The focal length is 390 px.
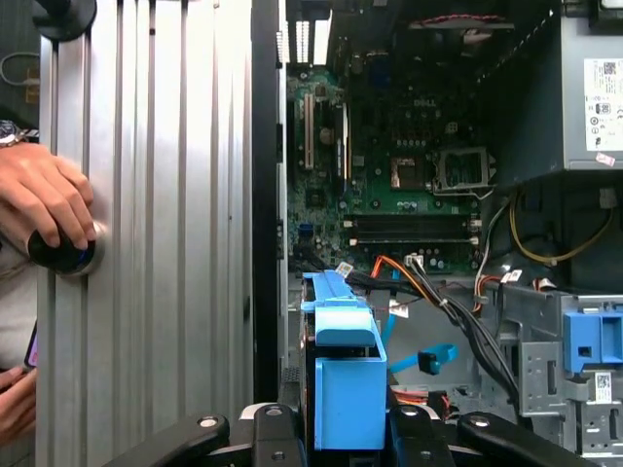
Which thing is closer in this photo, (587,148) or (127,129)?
(587,148)

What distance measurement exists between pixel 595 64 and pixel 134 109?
481 mm

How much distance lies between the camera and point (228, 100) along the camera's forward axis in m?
0.476

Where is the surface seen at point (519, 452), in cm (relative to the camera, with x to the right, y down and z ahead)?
(5.2, 5.4, 9.5)

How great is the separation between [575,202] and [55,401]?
2.183 ft

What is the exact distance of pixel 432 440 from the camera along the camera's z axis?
3.85 inches

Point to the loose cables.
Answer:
[464,320]

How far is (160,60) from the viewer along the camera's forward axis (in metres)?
0.476

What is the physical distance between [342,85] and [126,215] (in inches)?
12.04

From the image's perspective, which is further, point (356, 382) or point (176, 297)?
point (176, 297)

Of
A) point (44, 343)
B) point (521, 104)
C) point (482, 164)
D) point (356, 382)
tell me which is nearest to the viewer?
point (356, 382)

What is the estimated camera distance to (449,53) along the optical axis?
15.41 inches

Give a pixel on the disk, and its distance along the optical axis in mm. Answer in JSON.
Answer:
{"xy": [344, 341], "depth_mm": 111}

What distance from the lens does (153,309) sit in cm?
46.9

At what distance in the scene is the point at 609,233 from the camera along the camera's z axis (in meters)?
0.393

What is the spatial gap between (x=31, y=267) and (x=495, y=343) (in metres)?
0.777

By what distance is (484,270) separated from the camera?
17.79 inches

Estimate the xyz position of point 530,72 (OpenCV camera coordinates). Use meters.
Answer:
(0.210, -0.157, 0.363)

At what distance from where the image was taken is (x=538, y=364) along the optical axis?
0.311 m
